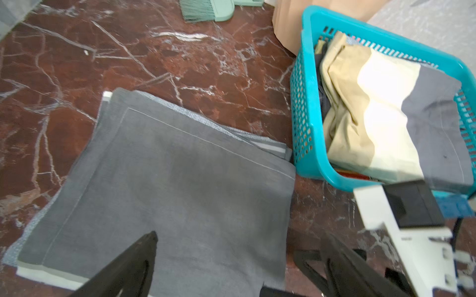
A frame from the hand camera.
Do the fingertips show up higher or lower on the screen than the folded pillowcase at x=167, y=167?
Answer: The fingertips are lower in the 2D image.
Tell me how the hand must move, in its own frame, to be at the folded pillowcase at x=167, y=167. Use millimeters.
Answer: It's 95 millimeters to the left, 40 millimeters down and 131 millimeters forward.
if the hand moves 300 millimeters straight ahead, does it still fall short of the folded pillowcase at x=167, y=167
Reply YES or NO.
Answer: NO
